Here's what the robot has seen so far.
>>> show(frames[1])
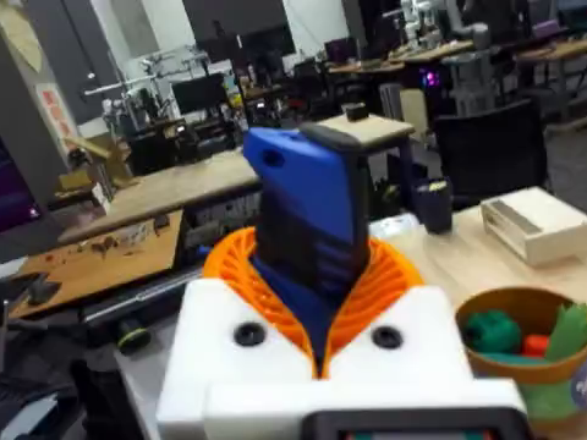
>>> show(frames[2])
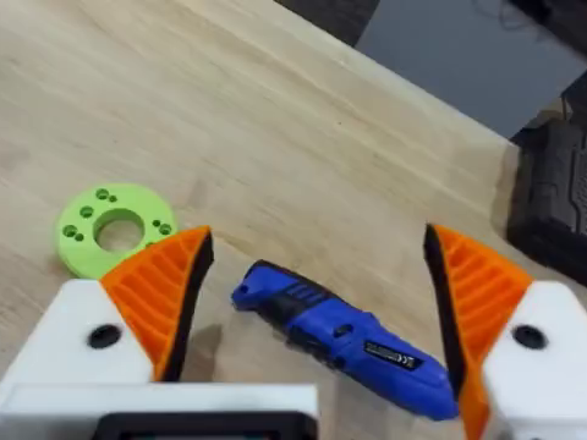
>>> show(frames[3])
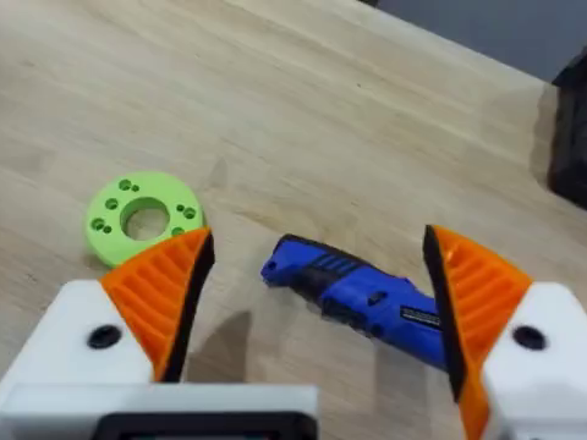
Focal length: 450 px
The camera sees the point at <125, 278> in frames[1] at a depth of 1.5 meters.
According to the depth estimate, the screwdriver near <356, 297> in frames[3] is 0.3 meters from the camera.
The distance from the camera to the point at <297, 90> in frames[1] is 5.3 meters.
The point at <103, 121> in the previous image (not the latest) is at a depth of 0.4 meters.
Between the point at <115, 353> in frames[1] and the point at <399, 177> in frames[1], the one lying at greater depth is the point at <399, 177> in frames[1].
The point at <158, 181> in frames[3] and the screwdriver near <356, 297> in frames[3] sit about 0.2 meters from each other.
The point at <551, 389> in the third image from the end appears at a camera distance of 0.4 meters.
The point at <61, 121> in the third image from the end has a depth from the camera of 3.5 meters.
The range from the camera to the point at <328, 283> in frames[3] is 0.3 meters.
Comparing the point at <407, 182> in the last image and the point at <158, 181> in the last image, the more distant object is the point at <407, 182> in the last image.
